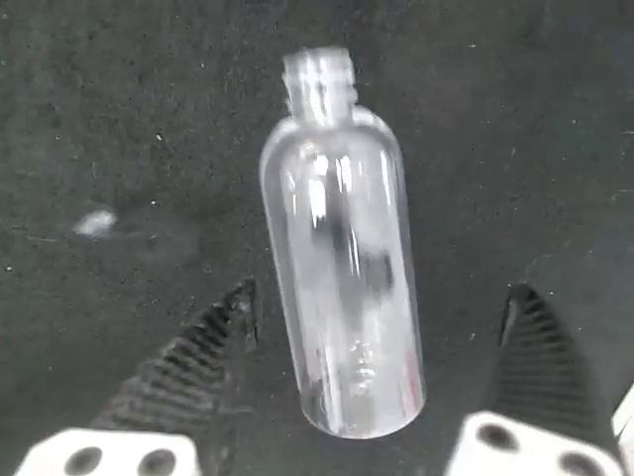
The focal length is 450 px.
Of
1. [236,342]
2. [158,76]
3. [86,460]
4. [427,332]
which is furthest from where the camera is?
[427,332]

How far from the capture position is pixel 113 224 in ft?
0.487

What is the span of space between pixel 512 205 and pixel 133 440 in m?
0.147

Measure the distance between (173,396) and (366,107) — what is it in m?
0.104

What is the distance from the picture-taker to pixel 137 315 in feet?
0.529

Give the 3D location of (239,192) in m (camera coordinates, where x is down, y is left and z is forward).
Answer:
(-0.013, 0.024, 0.151)

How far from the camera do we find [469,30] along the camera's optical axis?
5.67 inches

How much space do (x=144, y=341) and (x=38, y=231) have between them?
5.2cm

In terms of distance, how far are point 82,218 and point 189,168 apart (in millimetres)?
38

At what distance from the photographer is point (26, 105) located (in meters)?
0.132

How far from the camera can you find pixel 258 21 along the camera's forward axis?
0.134 meters

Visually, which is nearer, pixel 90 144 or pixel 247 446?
pixel 90 144

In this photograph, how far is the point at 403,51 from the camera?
0.143 m

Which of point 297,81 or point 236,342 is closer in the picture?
point 236,342

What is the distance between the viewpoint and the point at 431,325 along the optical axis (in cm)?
18.2

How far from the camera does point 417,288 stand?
17.5cm

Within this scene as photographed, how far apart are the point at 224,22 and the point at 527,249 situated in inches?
5.37

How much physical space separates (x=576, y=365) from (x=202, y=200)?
4.47 inches

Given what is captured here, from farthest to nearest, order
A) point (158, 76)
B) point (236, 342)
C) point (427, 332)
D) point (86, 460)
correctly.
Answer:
1. point (427, 332)
2. point (158, 76)
3. point (236, 342)
4. point (86, 460)

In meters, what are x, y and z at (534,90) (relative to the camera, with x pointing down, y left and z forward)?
(-0.048, -0.076, 0.155)

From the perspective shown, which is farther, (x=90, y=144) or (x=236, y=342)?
(x=90, y=144)

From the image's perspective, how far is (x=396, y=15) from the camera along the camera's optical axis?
13.9cm

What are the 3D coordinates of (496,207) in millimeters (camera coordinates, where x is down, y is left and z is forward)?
(-9, -69, 168)
